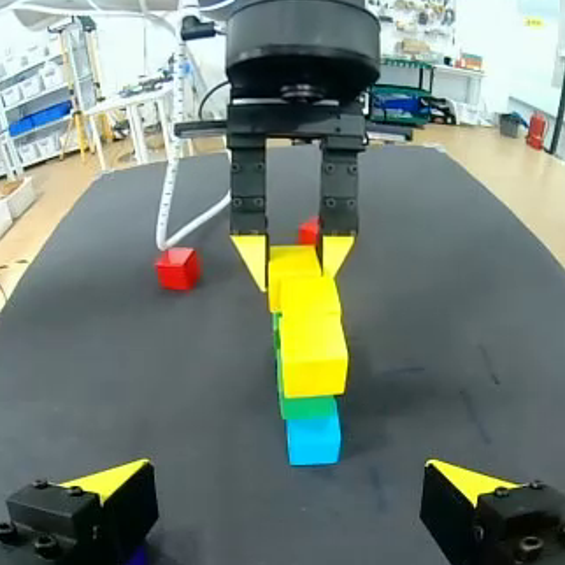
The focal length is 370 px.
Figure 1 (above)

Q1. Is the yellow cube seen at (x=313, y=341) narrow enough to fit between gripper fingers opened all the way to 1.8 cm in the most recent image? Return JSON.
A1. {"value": false}

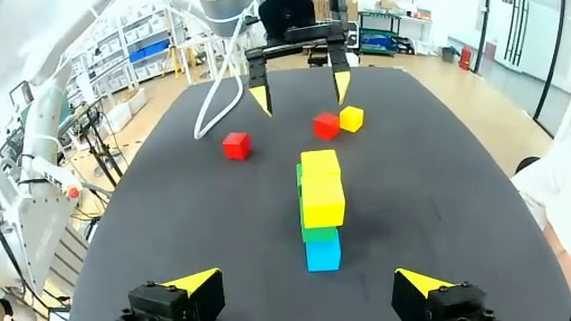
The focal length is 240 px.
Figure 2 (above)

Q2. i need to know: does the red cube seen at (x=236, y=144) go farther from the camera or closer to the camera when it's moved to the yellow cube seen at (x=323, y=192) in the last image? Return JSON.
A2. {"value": "closer"}

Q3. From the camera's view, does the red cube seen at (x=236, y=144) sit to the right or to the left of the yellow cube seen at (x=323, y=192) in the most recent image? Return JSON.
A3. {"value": "left"}

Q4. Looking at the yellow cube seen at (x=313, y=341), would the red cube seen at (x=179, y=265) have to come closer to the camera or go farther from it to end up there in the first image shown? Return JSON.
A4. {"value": "closer"}

